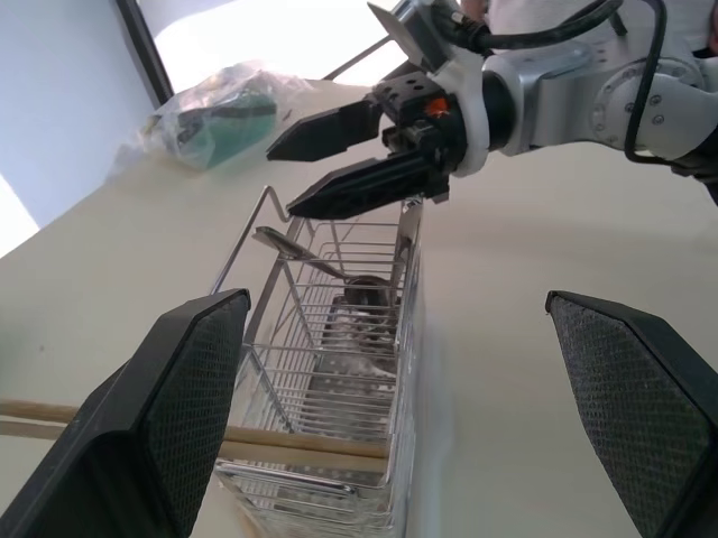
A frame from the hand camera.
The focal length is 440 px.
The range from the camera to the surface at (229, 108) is 593 mm.
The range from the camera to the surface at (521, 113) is 241 mm.
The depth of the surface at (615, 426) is 77 mm.
